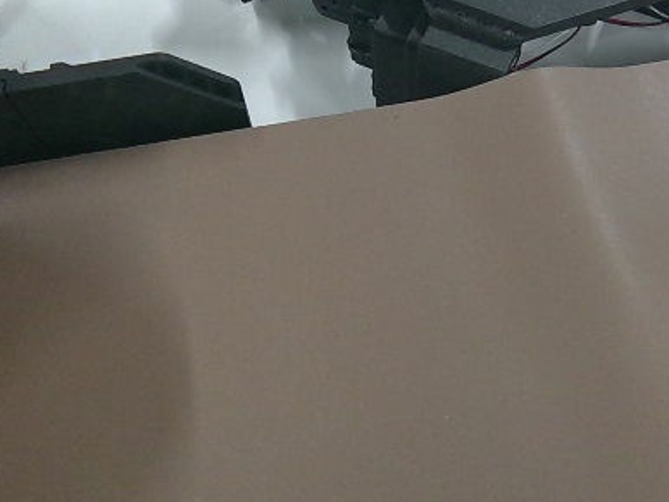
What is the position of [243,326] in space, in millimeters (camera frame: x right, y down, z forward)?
(-42, 35, 380)

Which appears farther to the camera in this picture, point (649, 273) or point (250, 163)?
point (250, 163)

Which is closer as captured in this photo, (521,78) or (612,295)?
(612,295)

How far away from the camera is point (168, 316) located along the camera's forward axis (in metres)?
0.39

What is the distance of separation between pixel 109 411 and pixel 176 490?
4.8 cm

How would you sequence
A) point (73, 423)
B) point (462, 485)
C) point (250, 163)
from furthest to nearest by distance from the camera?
1. point (250, 163)
2. point (73, 423)
3. point (462, 485)

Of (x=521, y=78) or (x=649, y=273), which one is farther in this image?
(x=521, y=78)

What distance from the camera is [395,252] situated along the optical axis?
0.39 metres

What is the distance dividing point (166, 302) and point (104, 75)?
0.11 meters

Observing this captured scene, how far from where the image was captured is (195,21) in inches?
23.28

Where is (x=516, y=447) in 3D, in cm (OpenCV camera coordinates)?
(7.9, 8.5, 34.9)

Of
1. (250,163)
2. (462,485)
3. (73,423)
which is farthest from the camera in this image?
(250,163)

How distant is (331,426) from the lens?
0.36 metres

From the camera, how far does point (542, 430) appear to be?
0.35m

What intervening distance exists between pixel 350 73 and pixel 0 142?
24.3cm

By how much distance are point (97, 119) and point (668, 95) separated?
0.986ft

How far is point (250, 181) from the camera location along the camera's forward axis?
0.41 meters

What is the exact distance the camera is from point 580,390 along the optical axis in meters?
0.36

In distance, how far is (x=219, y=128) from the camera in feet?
1.44

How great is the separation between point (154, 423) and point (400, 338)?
11.5 centimetres

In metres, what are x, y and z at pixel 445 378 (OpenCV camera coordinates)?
(0.050, 0.057, 0.363)

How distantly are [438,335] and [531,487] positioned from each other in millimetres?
77

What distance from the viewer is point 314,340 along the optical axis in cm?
37.5
